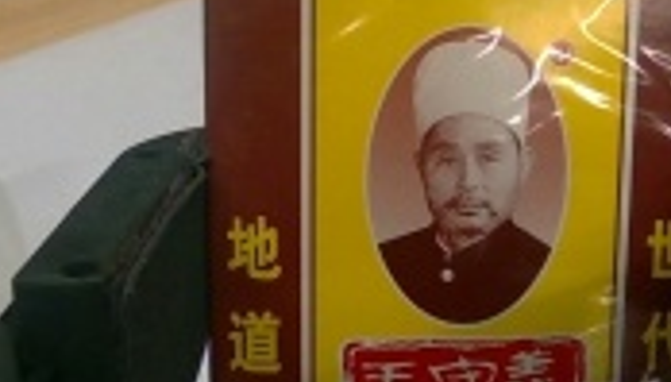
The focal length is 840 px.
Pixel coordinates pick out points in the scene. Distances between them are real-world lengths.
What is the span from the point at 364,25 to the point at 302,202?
0.019m

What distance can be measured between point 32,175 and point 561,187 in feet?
0.908

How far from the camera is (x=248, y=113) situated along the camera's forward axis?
0.284 feet

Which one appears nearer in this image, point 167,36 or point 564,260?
point 564,260

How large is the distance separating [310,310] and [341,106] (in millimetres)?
22

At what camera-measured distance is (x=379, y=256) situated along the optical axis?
0.292 feet

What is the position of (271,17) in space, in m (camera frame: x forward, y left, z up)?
(0.084, 0.006, 0.018)

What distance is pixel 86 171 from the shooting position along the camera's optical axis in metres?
0.325

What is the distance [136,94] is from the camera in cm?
35.3

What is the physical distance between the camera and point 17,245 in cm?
23.8

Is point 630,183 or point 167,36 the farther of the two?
point 167,36

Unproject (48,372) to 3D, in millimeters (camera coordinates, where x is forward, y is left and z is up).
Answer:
(68, 23, -14)

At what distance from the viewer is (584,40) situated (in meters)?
0.084

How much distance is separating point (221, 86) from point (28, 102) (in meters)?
0.294

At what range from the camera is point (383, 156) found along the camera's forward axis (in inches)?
3.39

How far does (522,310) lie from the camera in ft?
0.296

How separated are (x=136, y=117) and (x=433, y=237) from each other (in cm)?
27.2

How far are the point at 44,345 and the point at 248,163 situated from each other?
0.092 ft

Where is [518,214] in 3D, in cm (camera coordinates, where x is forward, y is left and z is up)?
(8.7, -1.9, -0.2)

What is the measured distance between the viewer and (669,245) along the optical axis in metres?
0.088
